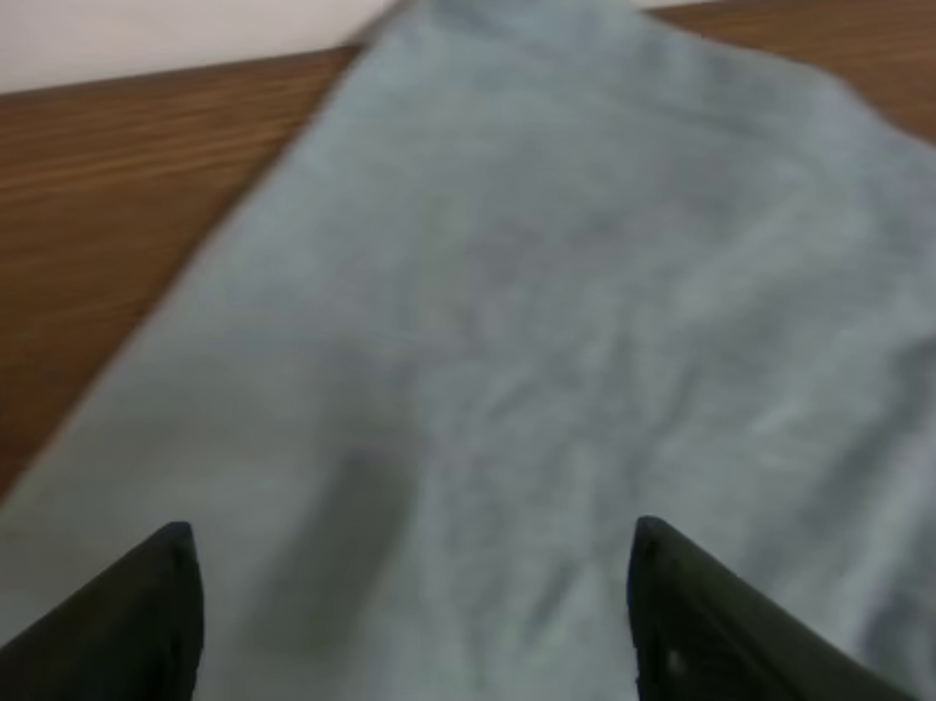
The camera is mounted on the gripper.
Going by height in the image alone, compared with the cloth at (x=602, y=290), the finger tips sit lower.
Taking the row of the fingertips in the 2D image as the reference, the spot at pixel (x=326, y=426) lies above it.
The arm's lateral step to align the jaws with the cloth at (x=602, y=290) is 4.0 centimetres right.
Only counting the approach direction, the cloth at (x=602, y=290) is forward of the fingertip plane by 7.0 centimetres.
